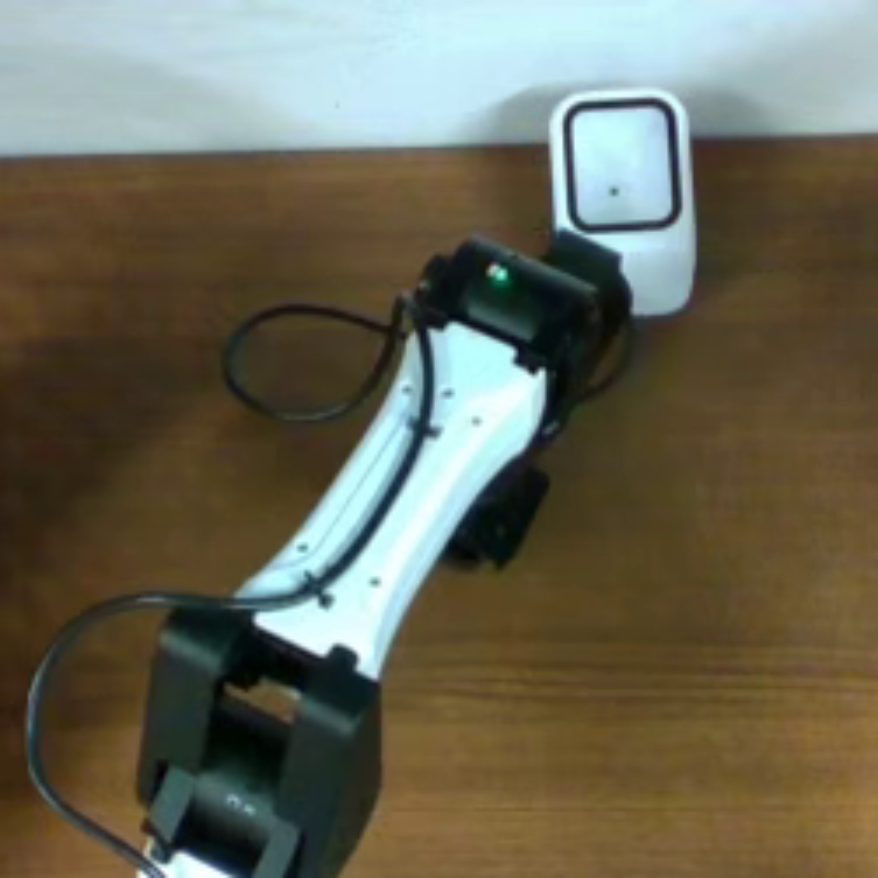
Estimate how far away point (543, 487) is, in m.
0.91
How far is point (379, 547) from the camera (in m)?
0.66
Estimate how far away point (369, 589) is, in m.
0.65
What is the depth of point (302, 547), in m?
0.66
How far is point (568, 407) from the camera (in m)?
0.76
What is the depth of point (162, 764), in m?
0.67
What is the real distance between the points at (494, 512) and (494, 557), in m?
0.03
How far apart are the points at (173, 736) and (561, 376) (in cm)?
24.8
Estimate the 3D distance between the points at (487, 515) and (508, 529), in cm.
1.4
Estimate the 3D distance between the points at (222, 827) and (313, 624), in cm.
10.3
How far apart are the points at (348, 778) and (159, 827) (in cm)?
9.3
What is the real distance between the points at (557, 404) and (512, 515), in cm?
13.9
